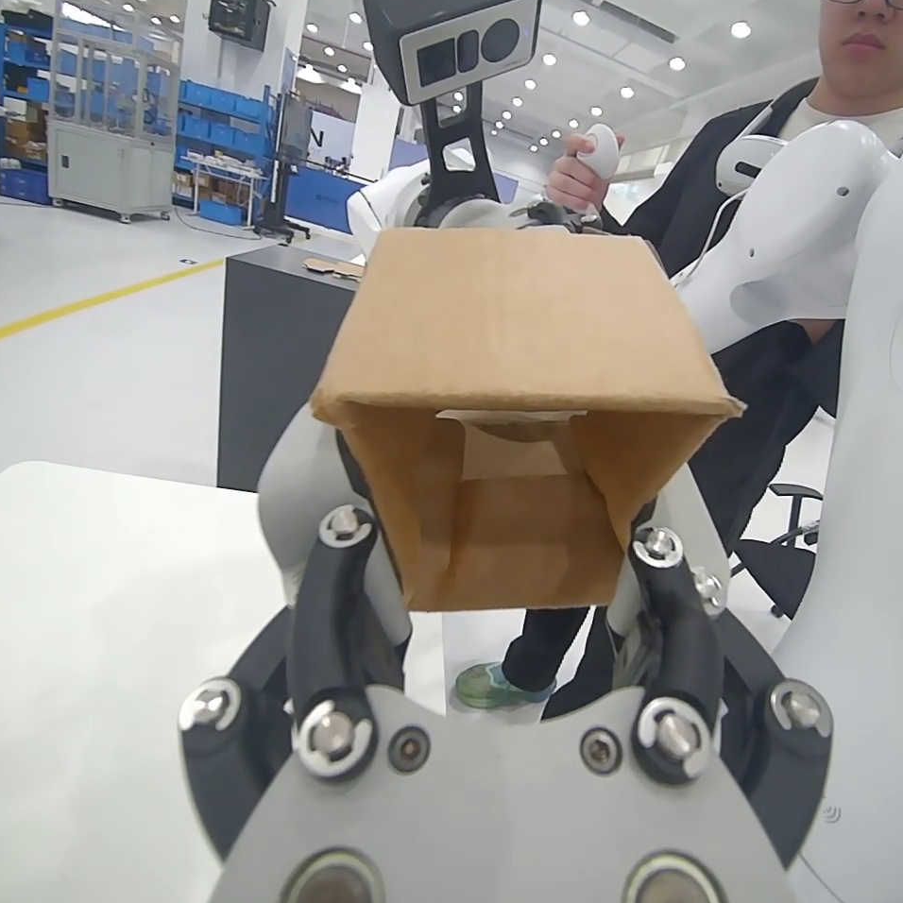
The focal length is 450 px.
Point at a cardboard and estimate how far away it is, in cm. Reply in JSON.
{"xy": [514, 387], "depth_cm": 7.7}
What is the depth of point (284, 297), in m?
1.025
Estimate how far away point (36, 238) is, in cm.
327.0
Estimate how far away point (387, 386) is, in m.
0.075
